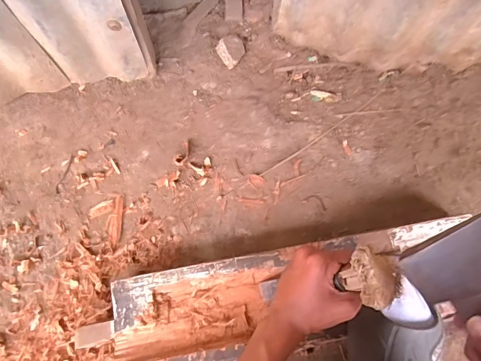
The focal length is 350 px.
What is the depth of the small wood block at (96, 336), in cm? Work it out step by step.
Edge pixels: (74, 340), (113, 330)
Physical size ≈ 5.5 cm
Size in pixels = sqrt((113 - 74)^2 + (340 - 330)^2) = 40 px
Depth = focal length * physical size / size in pixels = 350 * 5.5 / 40 = 48.1 cm
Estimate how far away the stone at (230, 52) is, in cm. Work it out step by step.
Edge pixels: (221, 38), (237, 64)
Physical size ≈ 5.6 cm
Size in pixels = sqrt((237 - 221)^2 + (64 - 38)^2) = 31 px
Depth = focal length * physical size / size in pixels = 350 * 5.6 / 31 = 63.2 cm
